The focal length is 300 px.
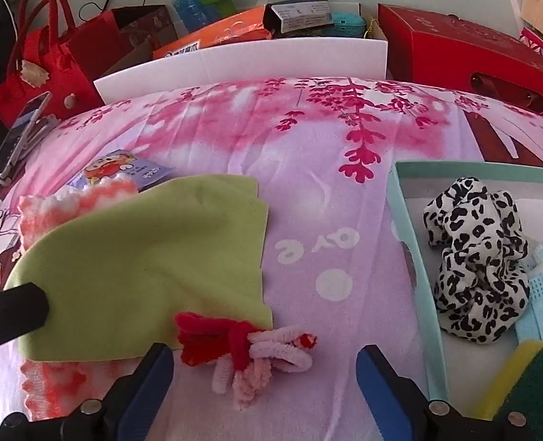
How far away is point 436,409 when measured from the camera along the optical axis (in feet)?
0.204

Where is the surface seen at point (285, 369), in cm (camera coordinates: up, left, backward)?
(-6.0, -0.6, -11.0)

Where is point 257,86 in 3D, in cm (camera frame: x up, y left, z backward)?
(14.6, 1.4, -29.9)

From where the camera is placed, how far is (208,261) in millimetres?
148

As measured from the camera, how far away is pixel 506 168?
5.90 inches

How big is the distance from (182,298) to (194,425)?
61 mm

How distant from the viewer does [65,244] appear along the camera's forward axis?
0.104 metres

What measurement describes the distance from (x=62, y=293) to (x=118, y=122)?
0.267 meters

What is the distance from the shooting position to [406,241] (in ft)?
0.459

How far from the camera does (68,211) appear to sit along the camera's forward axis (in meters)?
0.108

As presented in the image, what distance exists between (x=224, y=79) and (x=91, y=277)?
0.308 metres

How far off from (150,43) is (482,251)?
2.051 feet

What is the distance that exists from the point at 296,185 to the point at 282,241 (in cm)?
4.5

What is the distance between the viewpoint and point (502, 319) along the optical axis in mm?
104

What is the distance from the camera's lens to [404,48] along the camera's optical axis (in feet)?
1.117

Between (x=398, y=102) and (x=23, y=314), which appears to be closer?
(x=23, y=314)

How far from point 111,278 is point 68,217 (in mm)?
35

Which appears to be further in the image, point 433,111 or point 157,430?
point 433,111

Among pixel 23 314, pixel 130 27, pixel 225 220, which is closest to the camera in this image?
pixel 23 314

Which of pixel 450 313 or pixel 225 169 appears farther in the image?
pixel 225 169

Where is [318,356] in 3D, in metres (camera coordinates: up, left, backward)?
(-0.061, -0.022, -0.123)

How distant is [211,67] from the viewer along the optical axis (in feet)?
1.099

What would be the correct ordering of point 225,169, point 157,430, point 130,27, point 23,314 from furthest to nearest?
point 130,27 → point 225,169 → point 157,430 → point 23,314
